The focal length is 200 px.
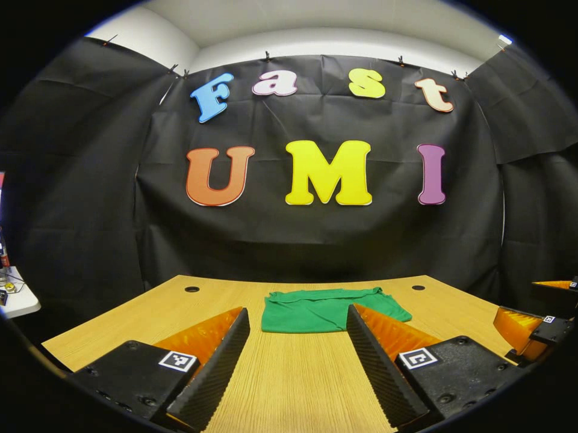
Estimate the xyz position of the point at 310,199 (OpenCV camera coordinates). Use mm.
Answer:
(85, -76, 742)

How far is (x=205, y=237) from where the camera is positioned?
76.7cm

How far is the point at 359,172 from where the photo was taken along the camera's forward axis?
0.734 meters

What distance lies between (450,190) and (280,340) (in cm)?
93.9

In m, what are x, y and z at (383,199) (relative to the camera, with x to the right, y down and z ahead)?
(0.386, -0.082, 0.718)

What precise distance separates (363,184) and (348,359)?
68.9 centimetres

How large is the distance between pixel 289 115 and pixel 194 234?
0.725 metres

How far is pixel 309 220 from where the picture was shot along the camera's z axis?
744 millimetres

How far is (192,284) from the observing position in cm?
62.2

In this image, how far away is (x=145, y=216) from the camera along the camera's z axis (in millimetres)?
756

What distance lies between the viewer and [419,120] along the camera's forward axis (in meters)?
0.724

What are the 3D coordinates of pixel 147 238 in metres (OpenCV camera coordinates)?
(-0.699, 0.117, 0.761)

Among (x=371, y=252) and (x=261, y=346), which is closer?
(x=261, y=346)

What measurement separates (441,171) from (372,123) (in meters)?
0.405

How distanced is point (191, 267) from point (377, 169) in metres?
0.947

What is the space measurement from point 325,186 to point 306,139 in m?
0.244

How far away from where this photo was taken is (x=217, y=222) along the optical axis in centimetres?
75.1

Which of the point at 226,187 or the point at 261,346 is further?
the point at 226,187

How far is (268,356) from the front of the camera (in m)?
0.275

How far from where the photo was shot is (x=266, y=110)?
0.759 meters
